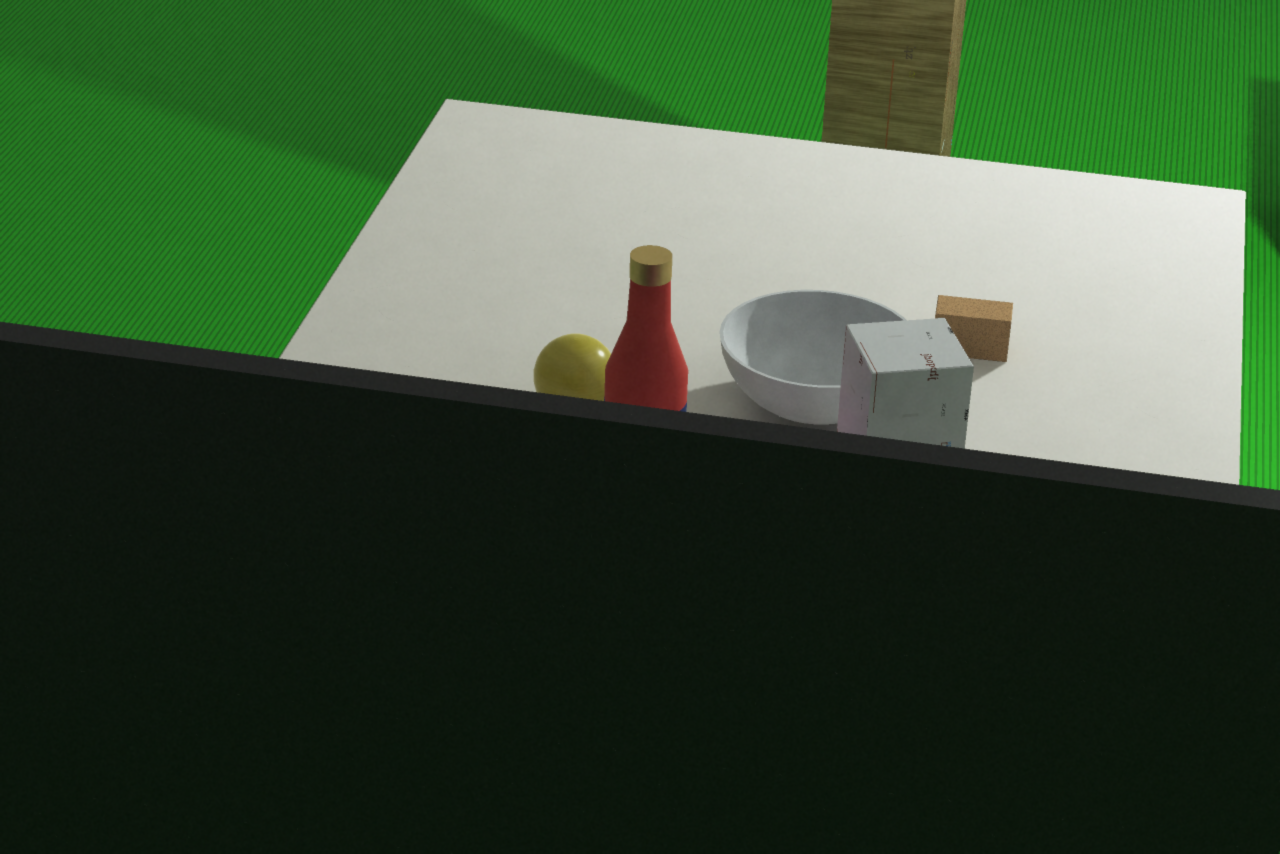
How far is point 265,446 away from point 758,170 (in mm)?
1109

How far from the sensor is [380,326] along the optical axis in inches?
89.31

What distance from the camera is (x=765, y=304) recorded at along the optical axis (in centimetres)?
221.3

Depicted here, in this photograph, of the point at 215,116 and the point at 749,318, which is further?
the point at 215,116

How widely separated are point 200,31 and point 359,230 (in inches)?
30.85

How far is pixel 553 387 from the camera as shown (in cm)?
211.5

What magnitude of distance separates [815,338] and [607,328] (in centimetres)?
18.0

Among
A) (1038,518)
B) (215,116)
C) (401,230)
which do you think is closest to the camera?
(1038,518)

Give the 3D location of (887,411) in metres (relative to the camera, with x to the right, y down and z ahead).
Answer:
(0.167, -0.010, 1.827)

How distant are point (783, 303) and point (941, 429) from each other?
0.401 meters

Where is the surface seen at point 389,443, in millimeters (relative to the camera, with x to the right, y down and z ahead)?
(-139, 9, 1502)

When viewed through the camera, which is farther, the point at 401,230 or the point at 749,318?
the point at 401,230

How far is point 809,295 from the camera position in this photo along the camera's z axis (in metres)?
2.222

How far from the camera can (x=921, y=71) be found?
3.517 meters

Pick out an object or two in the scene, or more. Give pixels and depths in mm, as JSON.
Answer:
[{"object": "box", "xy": [978, 325], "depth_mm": 2238}, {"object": "ball", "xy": [572, 367], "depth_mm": 2110}]

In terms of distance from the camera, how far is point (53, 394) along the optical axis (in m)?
1.530

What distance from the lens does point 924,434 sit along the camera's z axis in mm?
1843

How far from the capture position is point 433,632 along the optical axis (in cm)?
156.2
